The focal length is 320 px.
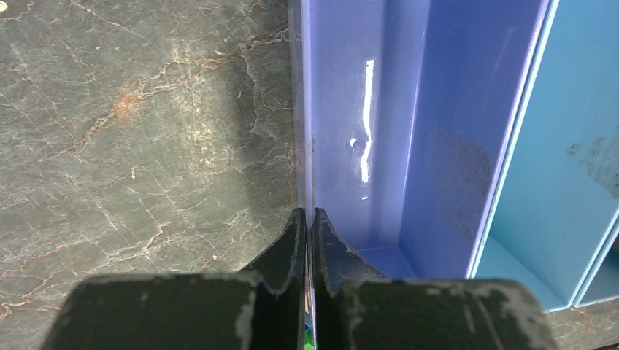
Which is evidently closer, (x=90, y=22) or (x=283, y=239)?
(x=283, y=239)

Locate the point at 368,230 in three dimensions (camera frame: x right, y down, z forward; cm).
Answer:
(3.7, 3.7, 21.3)

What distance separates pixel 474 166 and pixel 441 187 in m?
0.028

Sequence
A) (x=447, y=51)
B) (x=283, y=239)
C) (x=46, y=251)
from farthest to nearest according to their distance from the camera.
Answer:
1. (x=46, y=251)
2. (x=447, y=51)
3. (x=283, y=239)

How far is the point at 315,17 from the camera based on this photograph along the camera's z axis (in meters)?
0.148

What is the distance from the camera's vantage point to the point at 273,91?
0.537 feet

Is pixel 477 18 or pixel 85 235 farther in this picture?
pixel 85 235

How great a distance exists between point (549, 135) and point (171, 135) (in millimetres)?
203

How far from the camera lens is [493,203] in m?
0.129

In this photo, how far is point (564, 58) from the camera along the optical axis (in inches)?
6.12

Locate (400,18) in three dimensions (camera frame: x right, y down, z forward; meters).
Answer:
(0.043, -0.079, 0.156)

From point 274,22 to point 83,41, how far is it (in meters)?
0.084

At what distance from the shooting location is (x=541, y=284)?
186 mm

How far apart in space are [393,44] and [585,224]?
13.5 cm

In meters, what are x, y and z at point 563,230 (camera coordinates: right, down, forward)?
(0.137, 0.030, 0.171)

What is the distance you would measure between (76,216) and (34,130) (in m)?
0.050

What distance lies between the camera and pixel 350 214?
205mm

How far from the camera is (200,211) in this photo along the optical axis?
18.6cm

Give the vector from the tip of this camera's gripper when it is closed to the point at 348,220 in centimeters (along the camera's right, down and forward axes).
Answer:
(2.4, 1.1, 5.7)

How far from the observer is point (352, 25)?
6.05 inches

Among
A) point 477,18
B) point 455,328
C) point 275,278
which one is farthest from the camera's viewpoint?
point 477,18

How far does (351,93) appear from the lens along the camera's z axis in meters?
0.169

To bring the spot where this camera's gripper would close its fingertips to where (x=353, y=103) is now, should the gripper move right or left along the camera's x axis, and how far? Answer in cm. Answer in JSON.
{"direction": "right", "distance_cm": 2.3}

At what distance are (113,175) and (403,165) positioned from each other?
0.538 feet

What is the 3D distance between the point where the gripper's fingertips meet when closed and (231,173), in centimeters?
5.8

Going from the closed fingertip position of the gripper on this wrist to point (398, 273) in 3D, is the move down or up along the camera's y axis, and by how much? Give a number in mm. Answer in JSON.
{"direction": "down", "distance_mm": 45}
